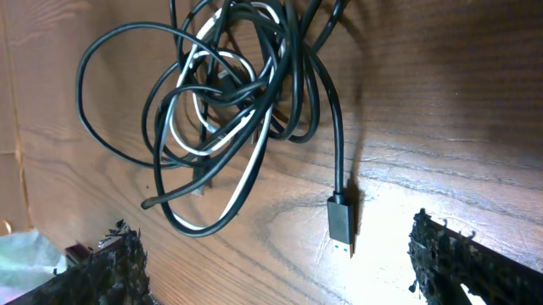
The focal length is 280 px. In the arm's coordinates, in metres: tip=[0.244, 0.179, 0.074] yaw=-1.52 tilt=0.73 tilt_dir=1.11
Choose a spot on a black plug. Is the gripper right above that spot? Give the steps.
Black plug: pixel (340, 222)
Going straight down, the gripper lands at: (361, 198)
Gap right in the image ≈ -0.011 m
Gap up in the image ≈ -0.015 m
Image right, in the arm's axes = (cos(yaw), sin(yaw)) = (cos(-1.52), sin(-1.52)) = (0.051, -0.999)
Image up, in the arm's axes = (-sin(yaw), cos(yaw)) = (0.999, 0.051)
Move = gap right · image right + gap up · image up = -0.011 · (0.051, -0.999) + (-0.015) · (0.999, 0.051) = (-0.016, 0.010) m
New position = tip + move = (0.244, 0.179) + (-0.016, 0.010) = (0.228, 0.189) m
Length of the move = √((-0.016)² + 0.010²) = 0.019 m
Lined up (within 0.02 m)? 0.019 < 0.02, so yes
